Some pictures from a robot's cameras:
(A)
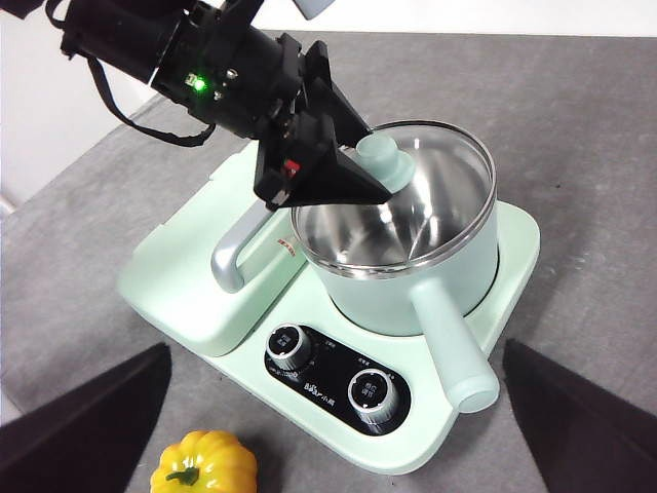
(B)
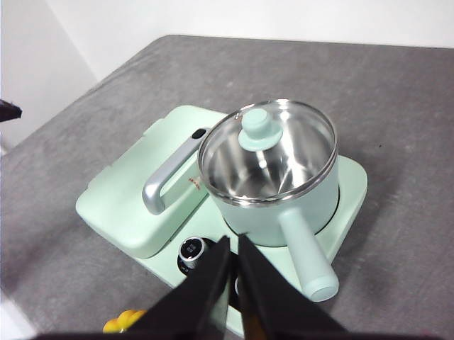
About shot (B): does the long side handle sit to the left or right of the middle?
left
